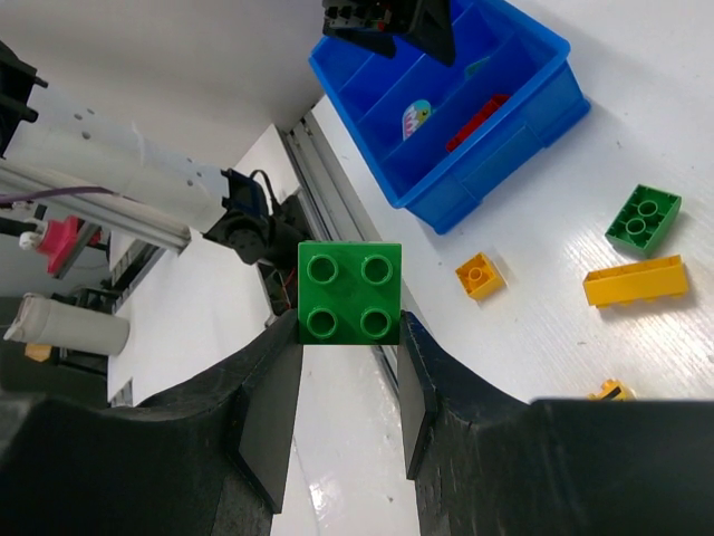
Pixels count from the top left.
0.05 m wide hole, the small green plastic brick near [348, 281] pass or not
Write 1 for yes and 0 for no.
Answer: 1
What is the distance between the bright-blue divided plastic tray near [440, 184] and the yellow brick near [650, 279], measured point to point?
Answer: 0.188 m
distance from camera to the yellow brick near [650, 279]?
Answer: 0.303 m
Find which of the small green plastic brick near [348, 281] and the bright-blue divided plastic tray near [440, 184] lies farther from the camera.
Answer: the bright-blue divided plastic tray
